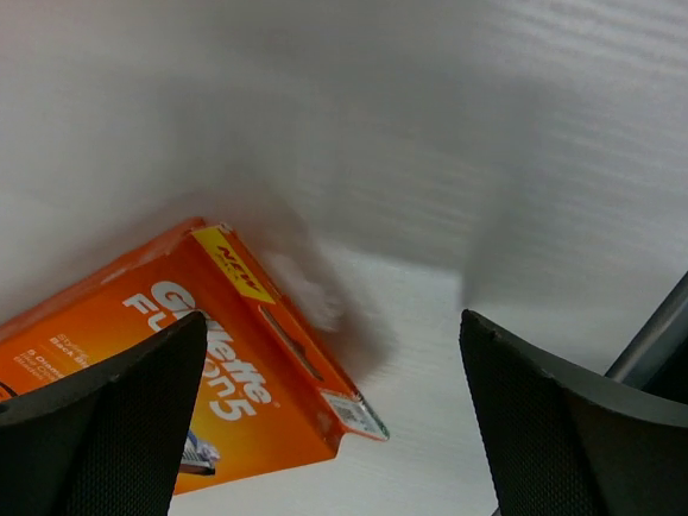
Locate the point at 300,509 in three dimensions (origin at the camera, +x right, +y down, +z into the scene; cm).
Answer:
(-2.4, 13.4, 24.7)

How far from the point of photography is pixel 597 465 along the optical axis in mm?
72

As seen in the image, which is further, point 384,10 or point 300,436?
point 300,436

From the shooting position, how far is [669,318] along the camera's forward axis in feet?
0.472

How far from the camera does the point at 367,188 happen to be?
141 millimetres

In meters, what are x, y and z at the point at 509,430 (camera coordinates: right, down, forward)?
(0.038, 0.040, 0.107)

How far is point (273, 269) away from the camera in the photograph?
164 millimetres

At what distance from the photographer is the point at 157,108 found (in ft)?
0.455

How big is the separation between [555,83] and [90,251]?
0.545ft

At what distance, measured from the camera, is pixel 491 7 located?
11.1 centimetres

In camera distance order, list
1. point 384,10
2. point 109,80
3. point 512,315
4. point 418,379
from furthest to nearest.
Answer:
1. point 418,379
2. point 512,315
3. point 109,80
4. point 384,10

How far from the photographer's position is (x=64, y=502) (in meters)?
0.071

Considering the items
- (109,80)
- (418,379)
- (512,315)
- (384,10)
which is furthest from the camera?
(418,379)

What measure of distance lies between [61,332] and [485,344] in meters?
0.145

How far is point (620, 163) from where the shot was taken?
125 mm

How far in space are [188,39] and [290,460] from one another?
152 mm

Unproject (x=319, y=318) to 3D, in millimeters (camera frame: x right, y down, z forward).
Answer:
(-9, 22, 172)

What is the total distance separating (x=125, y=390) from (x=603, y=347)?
147 mm

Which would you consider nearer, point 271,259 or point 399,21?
point 399,21

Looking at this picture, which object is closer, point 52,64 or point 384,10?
point 384,10

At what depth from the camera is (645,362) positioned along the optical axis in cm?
15.3

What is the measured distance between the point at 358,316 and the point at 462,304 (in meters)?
0.037

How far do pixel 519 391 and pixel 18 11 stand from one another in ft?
0.550
